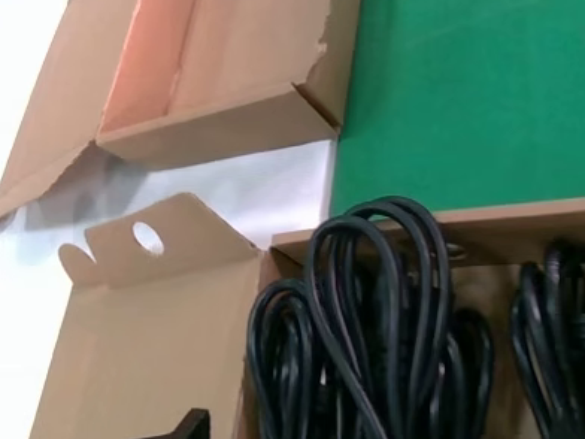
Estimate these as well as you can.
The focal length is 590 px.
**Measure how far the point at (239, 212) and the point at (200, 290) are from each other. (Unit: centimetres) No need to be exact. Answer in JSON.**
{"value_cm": 7}

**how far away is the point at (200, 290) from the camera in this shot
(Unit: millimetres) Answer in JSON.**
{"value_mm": 353}

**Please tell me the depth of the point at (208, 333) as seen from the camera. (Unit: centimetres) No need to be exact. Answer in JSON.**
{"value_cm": 33}

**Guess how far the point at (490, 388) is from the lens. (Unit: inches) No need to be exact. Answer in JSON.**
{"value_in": 9}

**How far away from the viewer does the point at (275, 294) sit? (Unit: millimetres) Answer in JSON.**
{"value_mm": 291}

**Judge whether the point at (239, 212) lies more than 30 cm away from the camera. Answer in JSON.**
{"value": true}

